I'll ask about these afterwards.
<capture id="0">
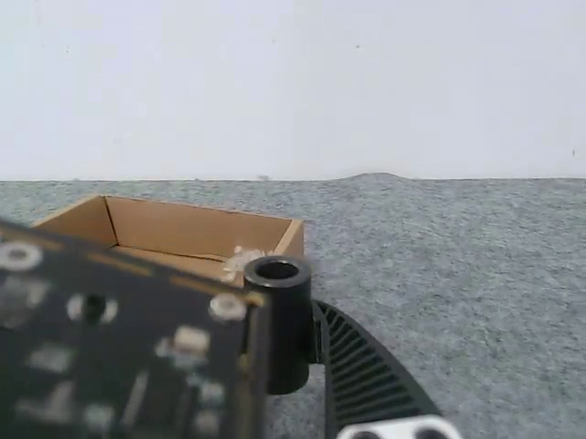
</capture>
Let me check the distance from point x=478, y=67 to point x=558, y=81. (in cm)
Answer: 8.1
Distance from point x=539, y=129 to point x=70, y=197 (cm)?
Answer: 46.3
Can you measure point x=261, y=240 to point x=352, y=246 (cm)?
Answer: 7.6
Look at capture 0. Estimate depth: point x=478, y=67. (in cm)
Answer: 39.0
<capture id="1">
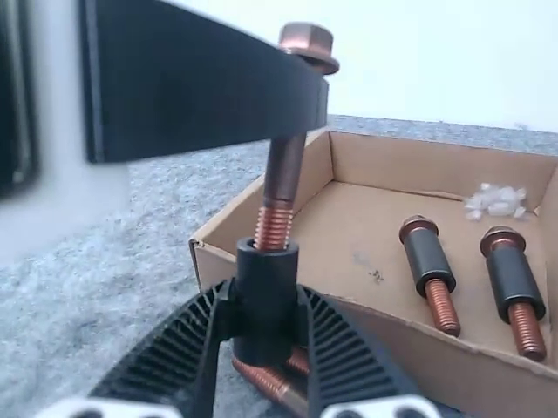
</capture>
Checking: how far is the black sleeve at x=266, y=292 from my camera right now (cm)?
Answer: 10.9
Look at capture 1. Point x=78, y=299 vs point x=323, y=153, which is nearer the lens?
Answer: point x=78, y=299
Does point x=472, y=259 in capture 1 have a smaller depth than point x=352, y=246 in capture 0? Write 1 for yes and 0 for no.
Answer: 1
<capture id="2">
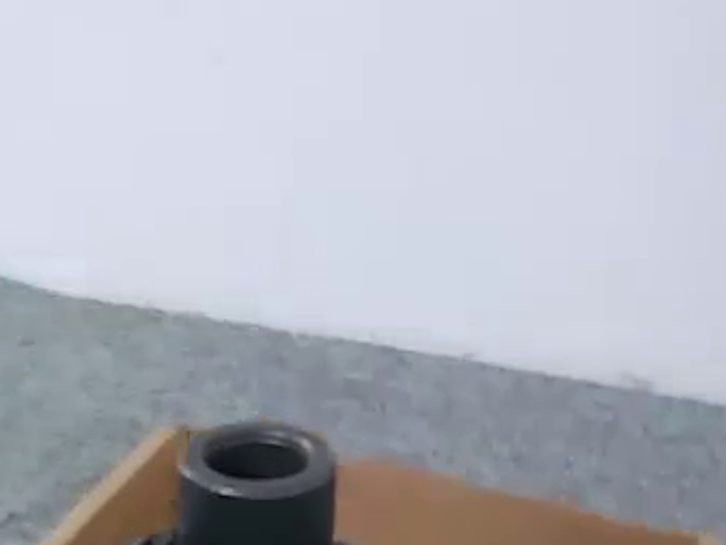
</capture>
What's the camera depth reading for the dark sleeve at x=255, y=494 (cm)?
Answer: 10.3
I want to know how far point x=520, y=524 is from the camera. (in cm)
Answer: 25.9
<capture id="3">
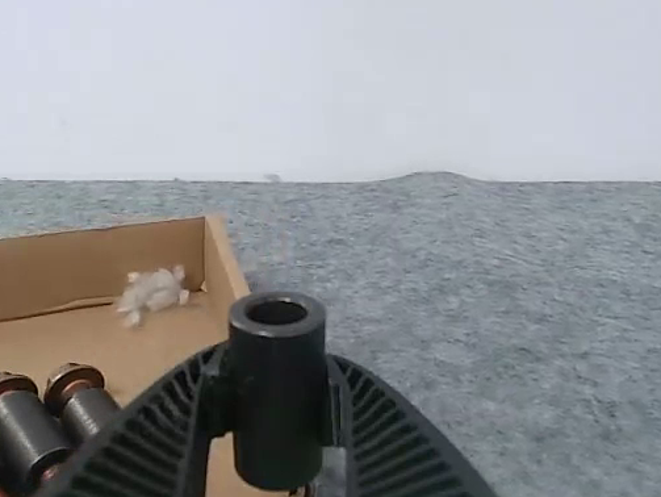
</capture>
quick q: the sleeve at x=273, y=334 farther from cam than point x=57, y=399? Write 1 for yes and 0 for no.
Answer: 0
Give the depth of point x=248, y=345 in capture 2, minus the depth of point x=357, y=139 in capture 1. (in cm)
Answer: 14.8
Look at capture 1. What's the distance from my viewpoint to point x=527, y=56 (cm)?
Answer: 34.4
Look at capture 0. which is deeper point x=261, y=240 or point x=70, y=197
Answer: point x=70, y=197
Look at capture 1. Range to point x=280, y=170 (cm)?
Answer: 10.3
